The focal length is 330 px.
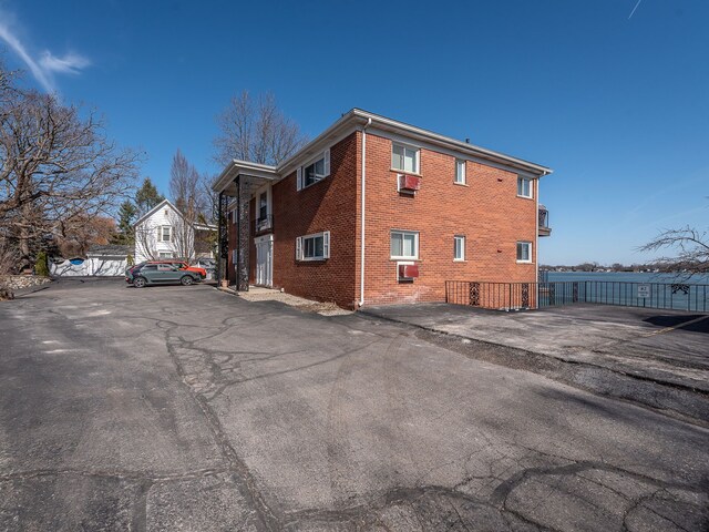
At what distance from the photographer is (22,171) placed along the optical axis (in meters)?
18.1

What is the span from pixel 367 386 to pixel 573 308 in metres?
10.6

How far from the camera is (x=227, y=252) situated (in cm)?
2198

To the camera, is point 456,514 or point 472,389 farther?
point 472,389

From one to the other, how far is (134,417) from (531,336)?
22.4 feet

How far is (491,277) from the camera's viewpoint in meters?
14.7

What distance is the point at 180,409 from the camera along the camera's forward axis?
3.66m

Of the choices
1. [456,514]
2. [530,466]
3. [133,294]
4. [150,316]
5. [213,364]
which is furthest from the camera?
[133,294]

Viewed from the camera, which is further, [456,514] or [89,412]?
[89,412]

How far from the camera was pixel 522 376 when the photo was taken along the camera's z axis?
4.83m

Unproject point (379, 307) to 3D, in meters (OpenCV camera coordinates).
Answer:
(0.81, 1.34, 10.82)

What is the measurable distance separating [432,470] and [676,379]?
12.9ft

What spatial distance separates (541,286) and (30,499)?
1864cm

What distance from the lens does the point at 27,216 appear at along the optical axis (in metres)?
19.6

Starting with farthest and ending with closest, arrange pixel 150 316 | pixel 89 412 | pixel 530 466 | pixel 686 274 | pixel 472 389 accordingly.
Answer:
pixel 150 316, pixel 686 274, pixel 472 389, pixel 89 412, pixel 530 466

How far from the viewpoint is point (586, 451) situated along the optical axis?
2881 mm

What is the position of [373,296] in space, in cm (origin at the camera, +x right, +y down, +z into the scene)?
(64, 101, 1108)

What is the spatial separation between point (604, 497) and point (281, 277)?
14919mm

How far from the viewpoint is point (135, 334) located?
24.6 ft

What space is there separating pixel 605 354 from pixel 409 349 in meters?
3.19

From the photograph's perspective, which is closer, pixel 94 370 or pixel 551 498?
pixel 551 498

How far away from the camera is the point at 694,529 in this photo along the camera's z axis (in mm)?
2023

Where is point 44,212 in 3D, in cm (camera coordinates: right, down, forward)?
(-1833, -318, 1980)
